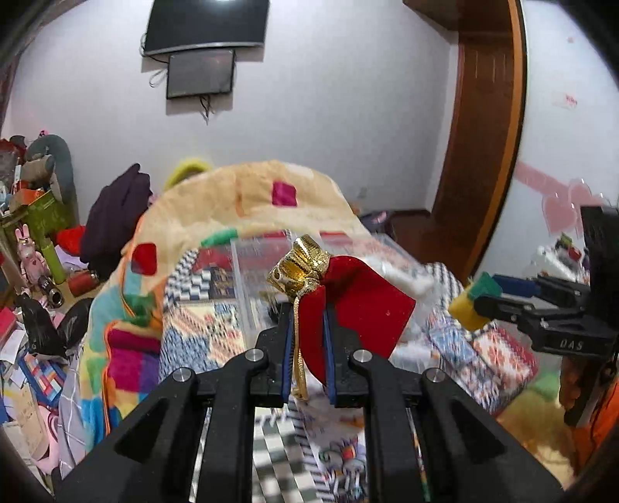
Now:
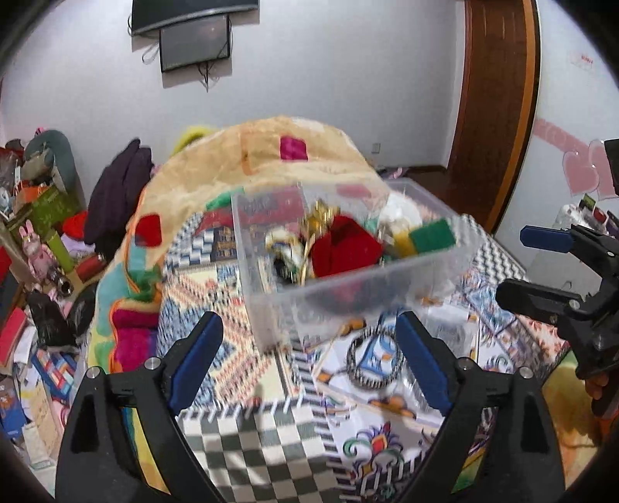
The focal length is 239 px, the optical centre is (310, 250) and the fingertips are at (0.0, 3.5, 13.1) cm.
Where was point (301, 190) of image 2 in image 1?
[289, 237]
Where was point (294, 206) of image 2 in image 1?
[283, 253]
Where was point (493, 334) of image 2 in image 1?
[453, 369]
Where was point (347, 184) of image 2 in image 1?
[332, 232]
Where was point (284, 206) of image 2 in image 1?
[273, 253]
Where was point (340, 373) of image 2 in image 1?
[317, 396]
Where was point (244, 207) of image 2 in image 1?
[239, 251]
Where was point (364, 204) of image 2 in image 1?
[345, 251]
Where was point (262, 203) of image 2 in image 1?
[254, 248]
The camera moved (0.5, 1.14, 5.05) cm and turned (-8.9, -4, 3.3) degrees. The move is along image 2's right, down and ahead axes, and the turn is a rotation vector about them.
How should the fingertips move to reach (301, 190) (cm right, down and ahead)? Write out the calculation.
Match in image 1: (289, 237)
Lens distortion: too large to triangulate
Depth by eye ≈ 28.0 cm
Right of the camera = (x − centre x) × depth / focal length = (301 − 310) × 28.0 / 239 = -1.1 cm
Down from the camera = (y − centre y) × depth / focal length = (190 − 250) × 28.0 / 239 = -7.0 cm
From the fingertips = (right, down, depth) − fingertips = (-1.1, -7.0, 28.0) − (0.0, 3.5, 13.1) = (-1.1, -10.5, 14.9) cm
Would closing now pinch that exact spot? no
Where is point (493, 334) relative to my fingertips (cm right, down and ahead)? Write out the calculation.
Match in image 1: (453, 369)
Lens distortion: too large to triangulate
Depth by eye ≈ 19.8 cm
Right of the camera ≈ 20.8 cm
Down from the camera ≈ 9.6 cm
From the fingertips = (right, down, depth) − fingertips = (20.8, 9.6, 19.8) − (0.0, 3.5, 13.1) = (20.8, 6.1, 6.7) cm
Would closing now pinch that exact spot? no
